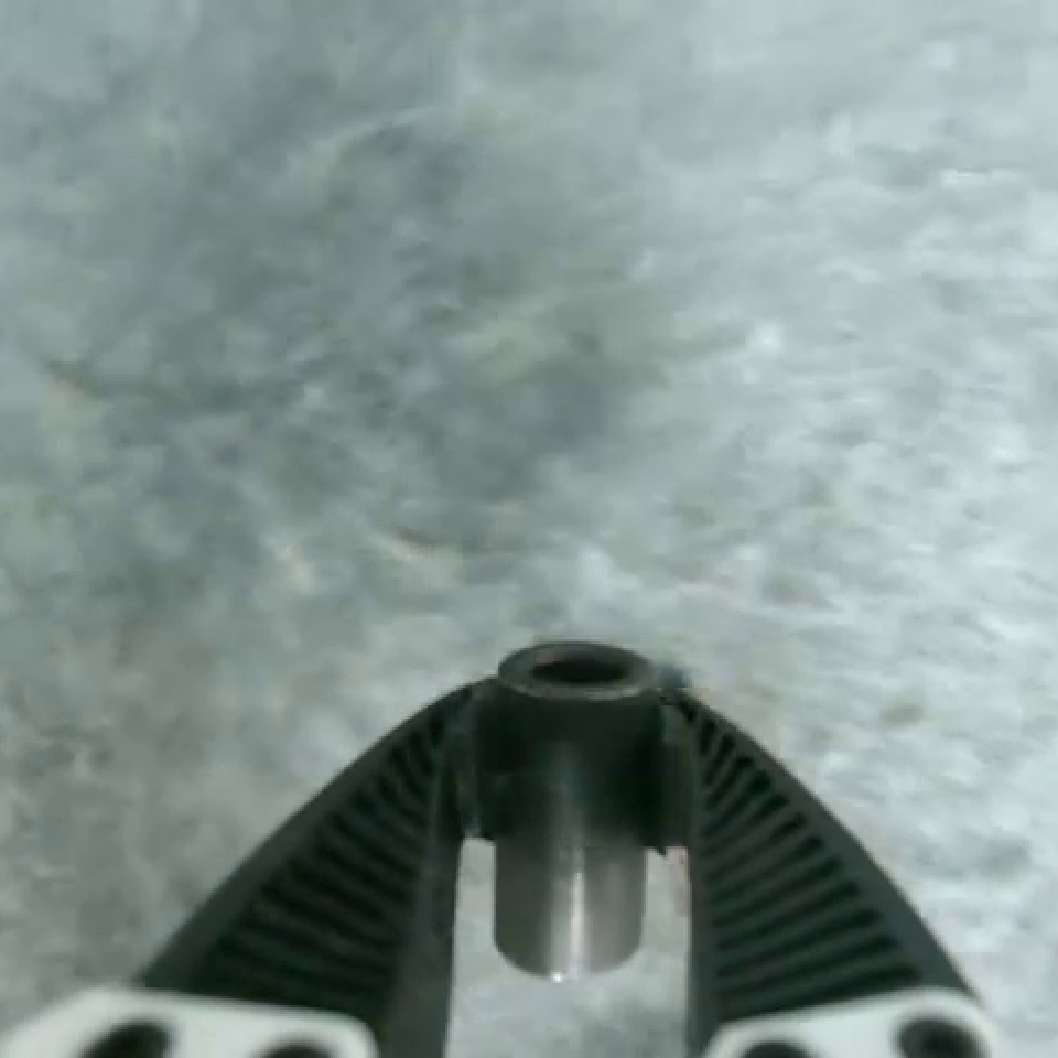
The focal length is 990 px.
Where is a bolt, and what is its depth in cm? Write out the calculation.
Pixel: (569, 882)
Opposite edges: (569, 642), (569, 977)
Apparent size = 977 − 642 = 335 px
Physical size ≈ 4.0 cm
Distance = focal length × physical size ÷ apparent size = 990 × 4.0 ÷ 335 = 11.8 cm
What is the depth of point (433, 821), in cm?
10.1
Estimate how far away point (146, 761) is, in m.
0.17
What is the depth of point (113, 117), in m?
0.17
